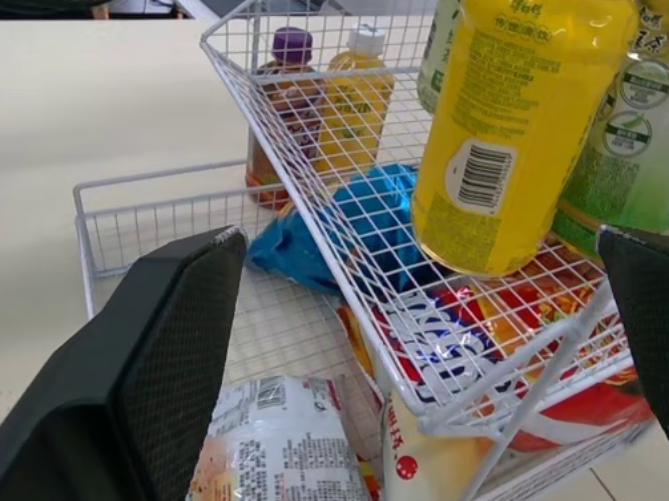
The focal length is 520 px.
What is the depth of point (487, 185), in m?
0.186
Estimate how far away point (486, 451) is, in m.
0.241
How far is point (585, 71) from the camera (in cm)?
16.0
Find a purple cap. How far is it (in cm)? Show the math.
Location: (293, 41)
Endpoints: (290, 63), (294, 28)
Size in pixels = √((294 − 290)² + (63 − 28)²) = 35 px
Actual size ≈ 2.2 cm
Distance = focal length × actual size ÷ size in pixels = 520 × 2.2 ÷ 35 = 32.7 cm
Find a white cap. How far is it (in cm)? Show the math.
Location: (366, 39)
Endpoints: (350, 35), (385, 44)
Size in pixels = √((385 − 350)² + (44 − 35)²) = 36 px
Actual size ≈ 2.8 cm
Distance = focal length × actual size ÷ size in pixels = 520 × 2.8 ÷ 36 = 40.4 cm
